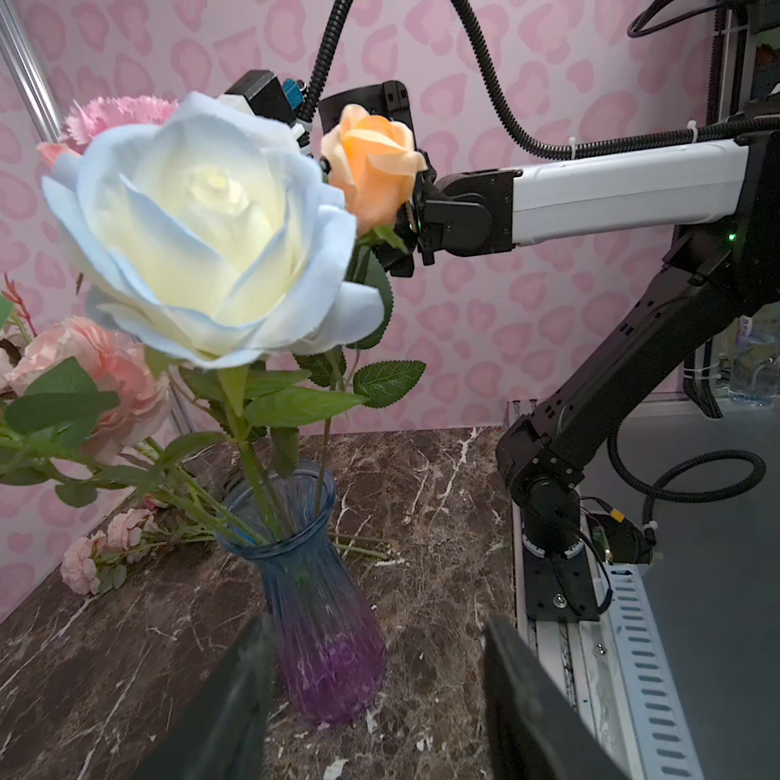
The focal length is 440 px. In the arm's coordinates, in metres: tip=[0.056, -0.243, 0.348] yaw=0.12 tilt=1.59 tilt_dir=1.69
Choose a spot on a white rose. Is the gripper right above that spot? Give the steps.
White rose: pixel (206, 221)
Going straight down, the gripper lands: below the image
Error right in the image ≈ -0.025 m
Error up in the image ≈ 0.049 m
Image right, in the arm's axes = (cos(yaw), sin(yaw)) = (cos(0.12), sin(0.12)) = (0.993, 0.120)
Image up, in the arm's axes = (-sin(yaw), cos(yaw)) = (-0.120, 0.993)
Move = error right × image right + error up × image up = -0.025 × (0.993, 0.120) + 0.049 × (-0.120, 0.993) = (-0.031, 0.046) m
Target = tip + move = (0.056, -0.243) + (-0.031, 0.046) = (0.025, -0.197) m
Distance to move = √((-0.031)² + 0.046²) = 0.055 m
Lined up (within 0.02 m)? 0.055 ≥ 0.02, so no
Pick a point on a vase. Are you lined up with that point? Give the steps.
Vase: pixel (332, 646)
Going straight down, the gripper lands: below the image
Error right in the image ≈ -0.094 m
Error up in the image ≈ 0.191 m
Image right, in the arm's axes = (cos(yaw), sin(yaw)) = (cos(0.12), sin(0.12)) = (0.993, 0.120)
Image up, in the arm's axes = (-sin(yaw), cos(yaw)) = (-0.120, 0.993)
Move = error right × image right + error up × image up = -0.094 × (0.993, 0.120) + 0.191 × (-0.120, 0.993) = (-0.116, 0.178) m
Target = tip + move = (0.056, -0.243) + (-0.116, 0.178) = (-0.060, -0.065) m
Distance to move = √((-0.116)² + 0.178²) = 0.212 m
Lined up (within 0.02 m)? 0.212 ≥ 0.02, so no
